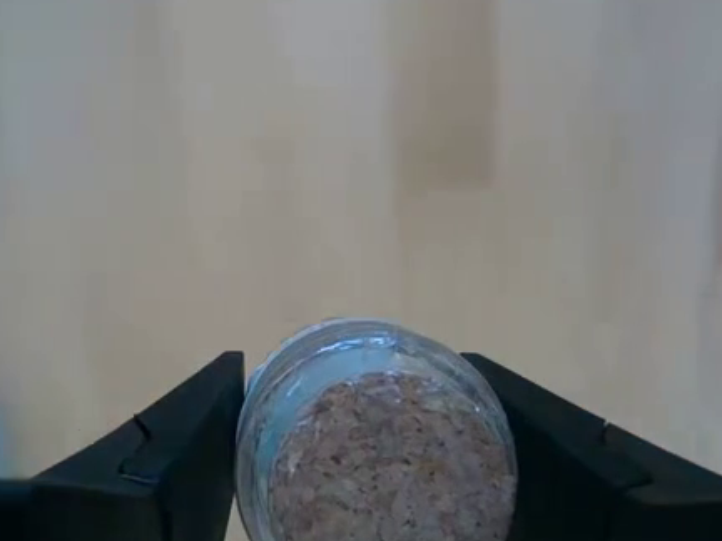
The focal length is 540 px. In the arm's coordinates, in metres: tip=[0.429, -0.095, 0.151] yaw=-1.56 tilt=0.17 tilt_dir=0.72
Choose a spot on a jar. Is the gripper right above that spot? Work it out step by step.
Jar: pixel (373, 418)
Going straight down, the gripper lands at: (348, 377)
Gap right in the image ≈ 0.003 m
Gap up in the image ≈ 0.012 m (measured parallel to the ground, though from here the point appears below the landing spot)
Image right, in the arm's axes = (cos(yaw), sin(yaw)) = (cos(-1.56), sin(-1.56)) = (0.011, -1.000)
Image up, in the arm's axes = (-sin(yaw), cos(yaw)) = (1.000, 0.011)
Move = gap right × image right + gap up × image up = 0.003 × (0.011, -1.000) + 0.012 × (1.000, 0.011) = (0.012, -0.003) m
Goal = tip + move = (0.429, -0.095) + (0.012, -0.003) = (0.441, -0.098) m
Length of the move = √(0.012² + (-0.003)²) = 0.012 m
Lined up (within 0.02 m)? 0.012 < 0.02, so yes
